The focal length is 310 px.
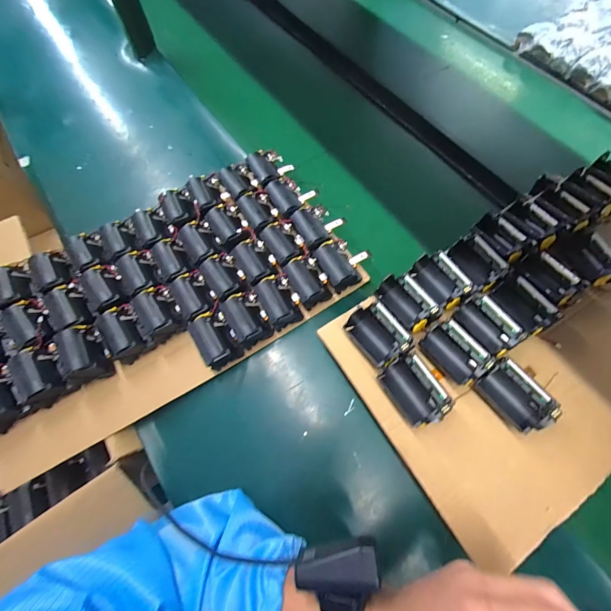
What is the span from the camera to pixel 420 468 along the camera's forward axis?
1.079ft

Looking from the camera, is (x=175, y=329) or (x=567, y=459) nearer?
(x=567, y=459)

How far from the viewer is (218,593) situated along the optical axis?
0.920 feet

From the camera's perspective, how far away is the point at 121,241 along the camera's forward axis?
47.0cm

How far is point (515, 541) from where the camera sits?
0.995 ft

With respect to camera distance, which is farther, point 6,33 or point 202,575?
point 6,33

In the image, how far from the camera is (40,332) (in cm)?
40.0

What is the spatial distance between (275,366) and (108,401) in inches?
9.28

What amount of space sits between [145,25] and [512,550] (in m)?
0.987

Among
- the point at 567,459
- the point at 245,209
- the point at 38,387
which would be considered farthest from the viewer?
the point at 245,209

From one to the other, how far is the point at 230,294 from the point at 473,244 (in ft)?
1.090

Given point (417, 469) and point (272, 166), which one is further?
point (272, 166)

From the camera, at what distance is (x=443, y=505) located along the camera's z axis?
1.030 ft

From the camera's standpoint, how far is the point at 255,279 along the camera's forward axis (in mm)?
436

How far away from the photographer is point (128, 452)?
1.261 ft

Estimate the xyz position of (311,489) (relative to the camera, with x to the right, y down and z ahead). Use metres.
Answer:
(0.007, 0.227, 0.388)

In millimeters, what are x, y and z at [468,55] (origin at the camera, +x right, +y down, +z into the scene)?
(380, -583, 732)

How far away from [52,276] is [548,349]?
2.122 ft

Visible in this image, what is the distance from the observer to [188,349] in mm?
446

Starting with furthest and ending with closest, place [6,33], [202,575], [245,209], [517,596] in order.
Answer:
[6,33], [245,209], [202,575], [517,596]

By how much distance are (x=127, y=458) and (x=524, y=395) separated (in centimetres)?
46.7

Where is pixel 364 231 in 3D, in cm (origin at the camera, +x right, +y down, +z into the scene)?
(9.3, -11.6, 49.2)

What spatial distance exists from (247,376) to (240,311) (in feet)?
0.303
